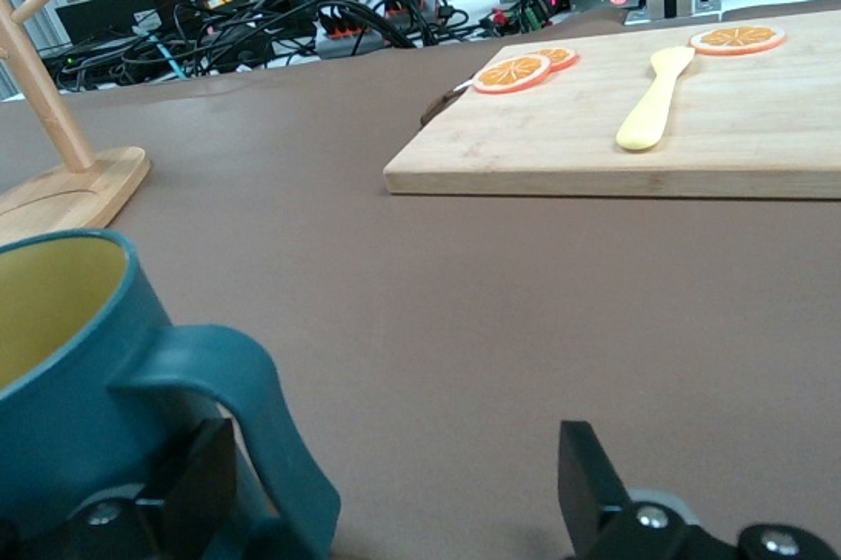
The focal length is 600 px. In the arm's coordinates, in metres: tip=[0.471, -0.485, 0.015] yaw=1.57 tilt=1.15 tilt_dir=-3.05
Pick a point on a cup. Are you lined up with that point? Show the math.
Cup: at (68, 376)
Going straight down, the gripper lands at: (416, 511)
Gap right in the image ≈ -0.044 m
Gap up in the image ≈ -0.030 m (measured parallel to the ground, though from here the point appears above the landing spot)
Image right, in the arm's axes = (cos(yaw), sin(yaw)) = (cos(1.57), sin(1.57)) = (0.001, 1.000)
Image up, in the arm's axes = (-sin(yaw), cos(yaw)) = (-1.000, 0.001)
Move = gap right × image right + gap up × image up = -0.044 × (0.001, 1.000) + (-0.030) × (-1.000, 0.001) = (0.030, -0.044) m
New position = tip + move = (0.471, -0.485) + (0.030, -0.044) = (0.501, -0.529) m
Distance to move = √(0.030² + (-0.044)²) = 0.053 m
Lined up (within 0.02 m)? 0.053 ≥ 0.02, so no
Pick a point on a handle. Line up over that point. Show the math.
Handle: at (219, 363)
Going straight down, the gripper lands at: (416, 511)
Gap right in the image ≈ -0.022 m
Gap up in the image ≈ -0.020 m (measured parallel to the ground, though from here the point appears above the landing spot)
Image right, in the arm's axes = (cos(yaw), sin(yaw)) = (cos(1.57), sin(1.57)) = (0.001, 1.000)
Image up, in the arm's axes = (-sin(yaw), cos(yaw)) = (-1.000, 0.001)
Move = gap right × image right + gap up × image up = -0.022 × (0.001, 1.000) + (-0.020) × (-1.000, 0.001) = (0.020, -0.022) m
New position = tip + move = (0.471, -0.485) + (0.020, -0.022) = (0.491, -0.507) m
Distance to move = √(0.020² + (-0.022)²) = 0.030 m
Lined up before the move (within 0.02 m)? 0.030 ≥ 0.02, so no
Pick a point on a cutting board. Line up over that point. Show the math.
Cutting board: at (814, 117)
Going straight down, the gripper lands at: (416, 511)
Gap right in the image ≈ 0.203 m
Gap up in the image ≈ 0.169 m
Image right, in the arm's axes = (cos(yaw), sin(yaw)) = (cos(1.57), sin(1.57)) = (0.001, 1.000)
Image up, in the arm's axes = (-sin(yaw), cos(yaw)) = (-1.000, 0.001)
Move = gap right × image right + gap up × image up = 0.203 × (0.001, 1.000) + 0.169 × (-1.000, 0.001) = (-0.169, 0.203) m
New position = tip + move = (0.471, -0.485) + (-0.169, 0.203) = (0.302, -0.282) m
Distance to move = √((-0.169)² + 0.203²) = 0.264 m
Lined up before the move (within 0.02 m)? 0.264 ≥ 0.02, so no
